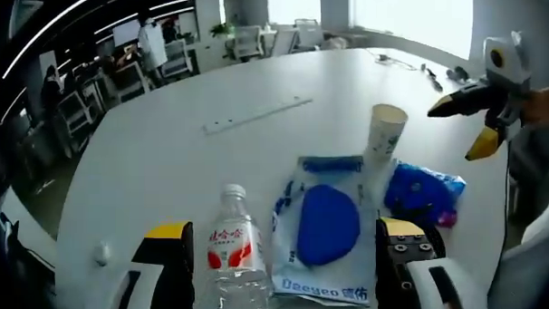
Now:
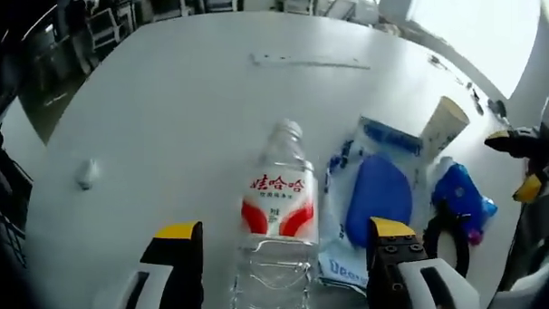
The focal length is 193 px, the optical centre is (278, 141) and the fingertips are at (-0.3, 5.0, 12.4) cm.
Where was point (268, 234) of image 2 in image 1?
[222, 268]
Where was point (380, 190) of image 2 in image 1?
[324, 215]
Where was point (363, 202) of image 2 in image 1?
[309, 229]
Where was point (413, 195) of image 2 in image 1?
[359, 209]
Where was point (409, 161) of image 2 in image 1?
[351, 180]
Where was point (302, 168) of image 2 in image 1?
[243, 220]
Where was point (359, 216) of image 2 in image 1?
[307, 241]
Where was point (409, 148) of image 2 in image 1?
[349, 168]
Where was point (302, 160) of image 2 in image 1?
[242, 215]
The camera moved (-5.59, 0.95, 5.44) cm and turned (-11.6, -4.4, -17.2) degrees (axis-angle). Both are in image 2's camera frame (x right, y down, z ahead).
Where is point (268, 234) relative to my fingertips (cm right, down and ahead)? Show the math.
Same point in image 1: (222, 268)
Lens distortion: too large to triangulate
Estimated depth ≈ 9.9 cm
Right of the camera ≈ -0.6 cm
Down from the camera ≈ 5.2 cm
From the fingertips = (right, down, depth) - fingertips = (-0.6, 5.2, 9.9) - (-0.3, 5.0, 12.4) = (-0.3, 0.2, -2.5) cm
If I closed now, would that point be between the fingertips? maybe
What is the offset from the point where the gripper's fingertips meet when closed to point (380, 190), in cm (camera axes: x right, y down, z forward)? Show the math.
Same point in image 1: (324, 215)
Lens distortion: too large to triangulate
Estimated depth ≈ 17.6 cm
Right of the camera ≈ 10.6 cm
Down from the camera ≈ 5.1 cm
From the fingertips = (right, down, depth) - fingertips = (10.6, 5.1, 17.6) - (-0.3, 5.0, 12.4) = (10.9, 0.1, 5.2) cm
If I closed now, would that point be between the fingertips? no
